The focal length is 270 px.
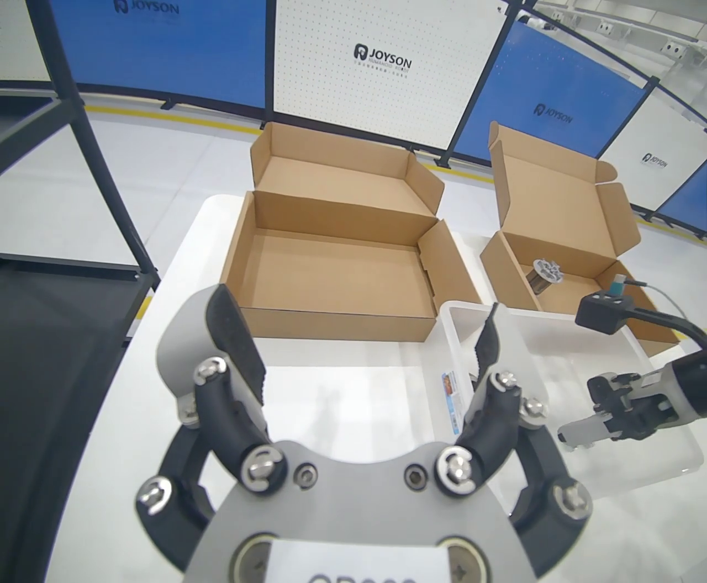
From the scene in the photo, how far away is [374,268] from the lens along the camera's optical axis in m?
0.447

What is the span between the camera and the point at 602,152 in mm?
2239

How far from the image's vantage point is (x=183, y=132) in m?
1.678

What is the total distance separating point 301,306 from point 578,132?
2.994m

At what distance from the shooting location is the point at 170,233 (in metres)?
1.158

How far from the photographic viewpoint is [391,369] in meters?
0.335

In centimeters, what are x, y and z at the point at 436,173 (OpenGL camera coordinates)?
(68.6, 98.0, -215.0)

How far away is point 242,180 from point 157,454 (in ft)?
5.144

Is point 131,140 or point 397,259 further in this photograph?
point 131,140

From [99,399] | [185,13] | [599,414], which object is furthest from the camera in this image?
[185,13]

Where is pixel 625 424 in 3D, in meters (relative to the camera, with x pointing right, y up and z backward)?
(0.263, -0.127, -0.232)

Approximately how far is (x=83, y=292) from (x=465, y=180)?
7.992 feet

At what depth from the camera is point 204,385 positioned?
7.7 cm

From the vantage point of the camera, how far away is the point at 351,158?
0.574m

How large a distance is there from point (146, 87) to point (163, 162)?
633mm

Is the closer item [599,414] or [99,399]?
[599,414]

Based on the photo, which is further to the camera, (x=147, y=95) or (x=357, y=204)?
(x=147, y=95)

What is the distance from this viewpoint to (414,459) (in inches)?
2.49

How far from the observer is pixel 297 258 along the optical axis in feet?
1.374

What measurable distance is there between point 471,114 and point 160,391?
2.481 meters

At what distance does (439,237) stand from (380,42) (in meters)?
1.775

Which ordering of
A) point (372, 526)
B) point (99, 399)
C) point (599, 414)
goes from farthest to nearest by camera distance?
point (99, 399) → point (599, 414) → point (372, 526)

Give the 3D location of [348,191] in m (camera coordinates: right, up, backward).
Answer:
(-0.009, 0.189, -0.489)
